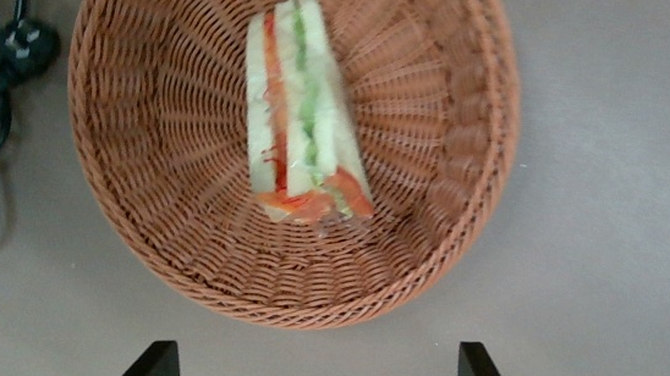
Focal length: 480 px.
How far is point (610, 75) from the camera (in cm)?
31.5
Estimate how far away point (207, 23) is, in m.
0.333
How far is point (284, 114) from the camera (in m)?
0.250
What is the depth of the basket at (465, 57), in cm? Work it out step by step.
True span ≈ 29.2 cm
Edges: (70, 113), (519, 113)
Span in pixels = 519 - 70 = 449 px
Depth = focal length * true span / span in pixels = 480 * 29.2 / 449 = 31.2 cm
